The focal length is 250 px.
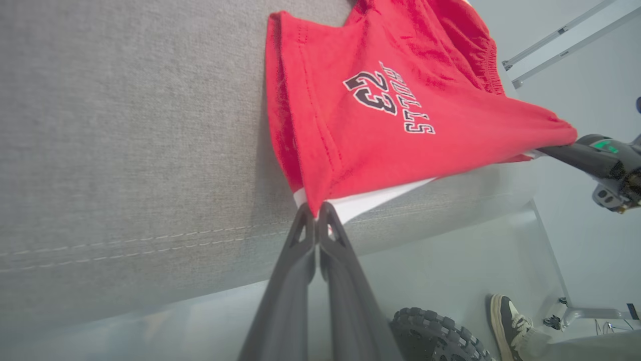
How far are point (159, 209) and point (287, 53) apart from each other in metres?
0.11

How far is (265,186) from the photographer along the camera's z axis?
14.4cm

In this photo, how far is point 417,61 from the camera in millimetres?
218

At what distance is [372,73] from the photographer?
166 millimetres

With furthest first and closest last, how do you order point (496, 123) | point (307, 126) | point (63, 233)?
point (496, 123) → point (307, 126) → point (63, 233)

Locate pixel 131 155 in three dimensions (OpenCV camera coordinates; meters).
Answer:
(-0.083, -0.016, 0.106)

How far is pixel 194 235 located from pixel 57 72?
0.09 m

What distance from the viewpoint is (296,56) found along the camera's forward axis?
14.8cm

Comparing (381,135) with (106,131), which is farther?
(381,135)

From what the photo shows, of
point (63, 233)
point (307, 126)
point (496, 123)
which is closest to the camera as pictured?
point (63, 233)

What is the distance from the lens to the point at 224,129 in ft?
0.43

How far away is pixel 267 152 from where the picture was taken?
0.478 feet

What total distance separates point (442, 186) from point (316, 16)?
20.5 cm

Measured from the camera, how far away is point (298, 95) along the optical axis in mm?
136

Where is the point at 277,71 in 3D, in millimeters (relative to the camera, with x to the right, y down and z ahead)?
(-25, -72, 146)

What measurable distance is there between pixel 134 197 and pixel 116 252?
0.02m

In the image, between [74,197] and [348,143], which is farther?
[348,143]

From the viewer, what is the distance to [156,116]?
0.11 metres

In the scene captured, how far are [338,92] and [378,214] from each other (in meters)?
0.10

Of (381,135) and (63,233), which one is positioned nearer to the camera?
(63,233)

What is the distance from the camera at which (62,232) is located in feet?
0.29

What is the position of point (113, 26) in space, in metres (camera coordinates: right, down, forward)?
(-0.096, -0.077, 0.108)

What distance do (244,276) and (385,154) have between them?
4.28 inches
